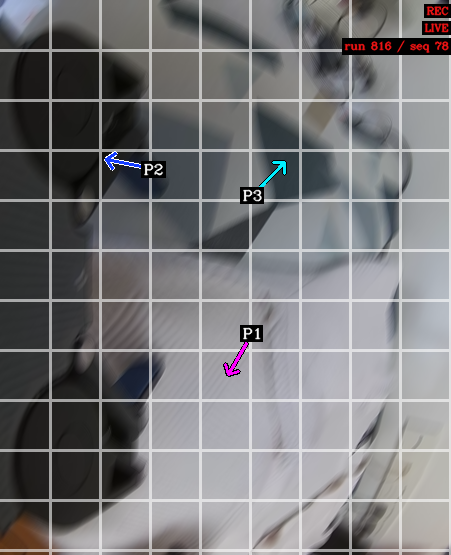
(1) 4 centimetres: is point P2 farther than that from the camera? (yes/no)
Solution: yes
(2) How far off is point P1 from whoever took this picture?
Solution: Looks like 18.3 centimetres.
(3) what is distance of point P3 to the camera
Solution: Looks like 22.5 centimetres.
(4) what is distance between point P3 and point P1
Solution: Best guess: 19.4 centimetres.
